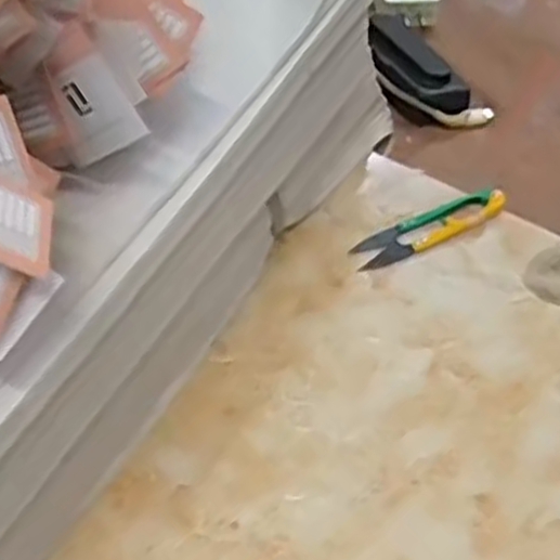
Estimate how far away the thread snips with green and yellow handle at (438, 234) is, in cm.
52.4
